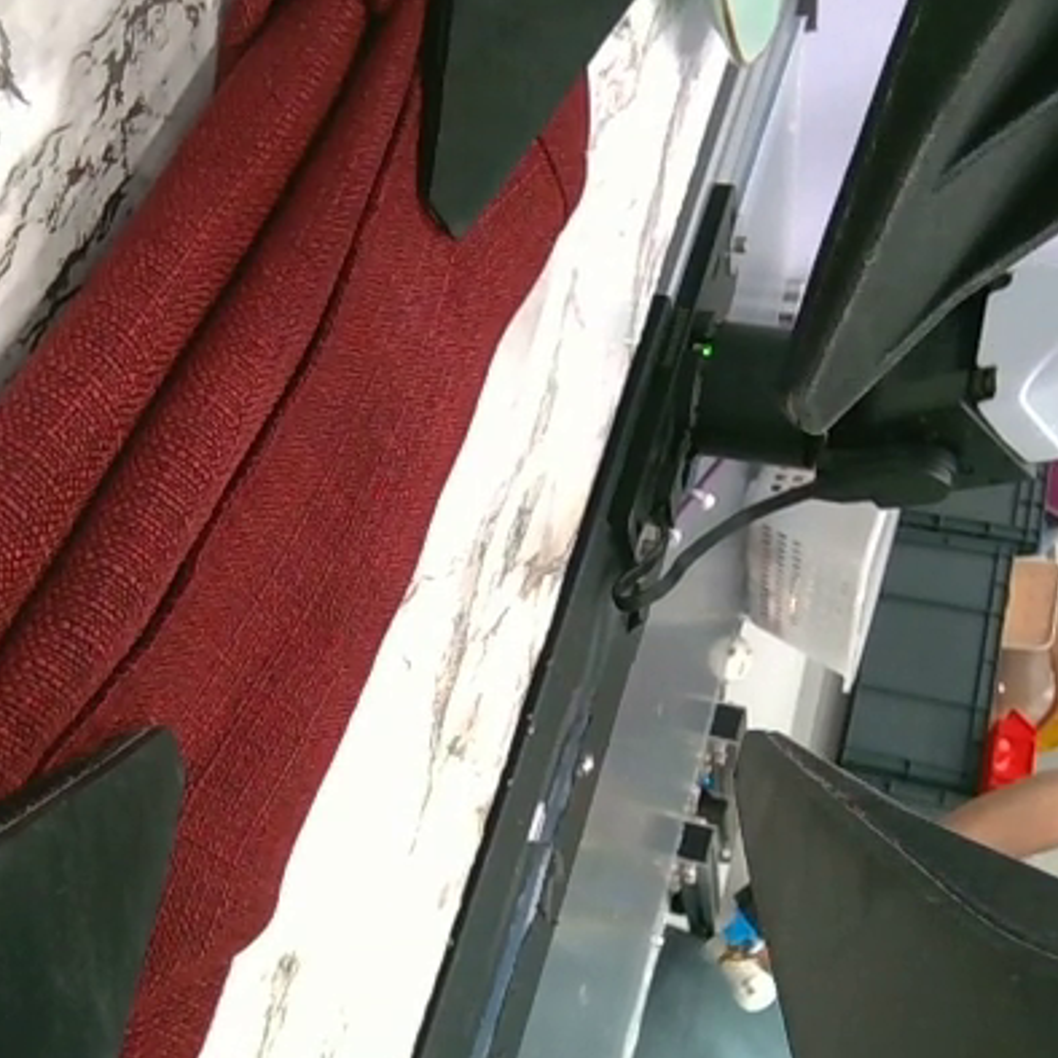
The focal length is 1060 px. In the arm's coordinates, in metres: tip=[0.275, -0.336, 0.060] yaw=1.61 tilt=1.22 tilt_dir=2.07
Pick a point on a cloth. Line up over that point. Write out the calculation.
Cloth: at (175, 533)
Where the gripper would land: (231, 704)
Offset right in the image ~ -0.012 m
Offset up in the image ~ 0.032 m
Image right, in the arm's axes = (cos(yaw), sin(yaw)) = (cos(1.61), sin(1.61)) = (-0.039, 0.999)
Image up, in the arm's axes = (-sin(yaw), cos(yaw)) = (-0.999, -0.039)
Move = offset right * image right + offset up * image up = -0.012 * (-0.039, 0.999) + 0.032 * (-0.999, -0.039) = (-0.032, -0.013) m
Target = tip + move = (0.275, -0.336) + (-0.032, -0.013) = (0.243, -0.349) m
Length of the move = sqrt((-0.032)**2 + (-0.013)**2) = 0.035 m
Lined up already (within 0.02 m)? 0.035 >= 0.02, so no
